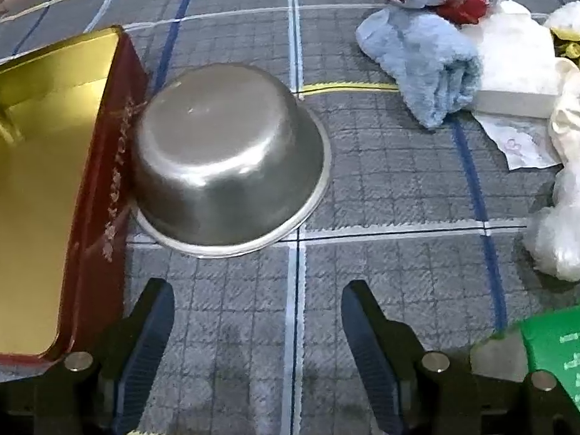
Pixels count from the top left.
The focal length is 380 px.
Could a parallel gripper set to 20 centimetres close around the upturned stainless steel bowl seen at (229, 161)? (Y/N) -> Y.
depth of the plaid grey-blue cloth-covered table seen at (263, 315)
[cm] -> 17.6 centimetres.
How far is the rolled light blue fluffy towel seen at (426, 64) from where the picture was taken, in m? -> 0.193 metres.
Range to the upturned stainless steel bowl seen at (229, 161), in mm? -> 182 millimetres.
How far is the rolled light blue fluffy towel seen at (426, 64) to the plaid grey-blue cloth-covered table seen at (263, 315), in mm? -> 160 millimetres.
